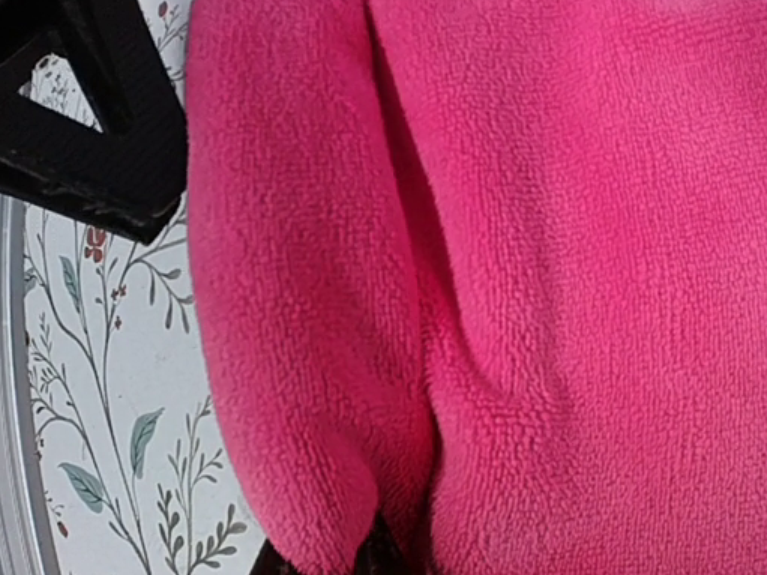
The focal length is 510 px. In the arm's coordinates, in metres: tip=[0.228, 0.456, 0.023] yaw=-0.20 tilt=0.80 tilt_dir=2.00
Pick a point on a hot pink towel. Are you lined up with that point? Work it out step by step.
Hot pink towel: pixel (496, 177)
Spot straight below the gripper: (330, 532)
Error right in the image: about 0.035 m
Error up in the image: about 0.067 m
Image right, in the arm's axes = (cos(yaw), sin(yaw)) = (cos(-0.20), sin(-0.20)) = (0.980, -0.199)
Image up, in the arm's axes = (-sin(yaw), cos(yaw)) = (0.199, 0.980)
Move = error right * image right + error up * image up = 0.035 * (0.980, -0.199) + 0.067 * (0.199, 0.980) = (0.048, 0.059) m
New position = tip + move = (0.228, 0.456) + (0.048, 0.059) = (0.276, 0.515) m
Distance to move = sqrt(0.048^2 + 0.059^2) = 0.076 m
Lined up (within 0.02 m)? 0.076 >= 0.02, so no
